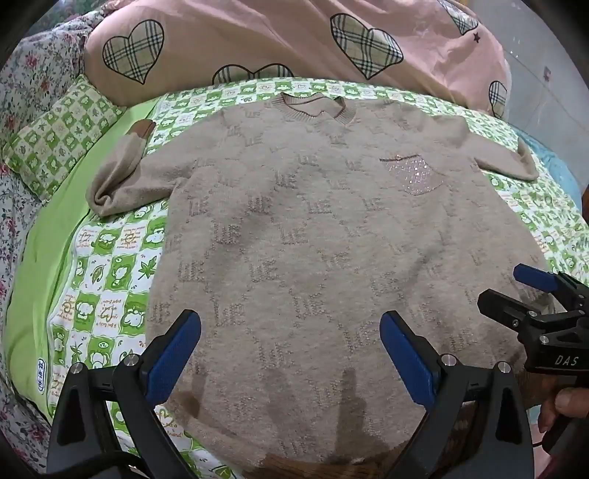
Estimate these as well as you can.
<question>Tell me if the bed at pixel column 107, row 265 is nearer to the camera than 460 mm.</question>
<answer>yes</answer>
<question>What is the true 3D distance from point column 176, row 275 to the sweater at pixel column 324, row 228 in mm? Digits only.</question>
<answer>148</answer>
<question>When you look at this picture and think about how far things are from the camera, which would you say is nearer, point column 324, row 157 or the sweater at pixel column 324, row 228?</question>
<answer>sweater at pixel column 324, row 228</answer>
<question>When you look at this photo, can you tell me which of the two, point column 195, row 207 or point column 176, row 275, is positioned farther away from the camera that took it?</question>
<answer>point column 195, row 207</answer>
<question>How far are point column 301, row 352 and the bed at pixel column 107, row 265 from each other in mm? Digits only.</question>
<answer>235</answer>
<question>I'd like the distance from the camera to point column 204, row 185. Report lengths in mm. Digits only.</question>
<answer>234</answer>
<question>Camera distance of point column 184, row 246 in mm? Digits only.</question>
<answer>201</answer>
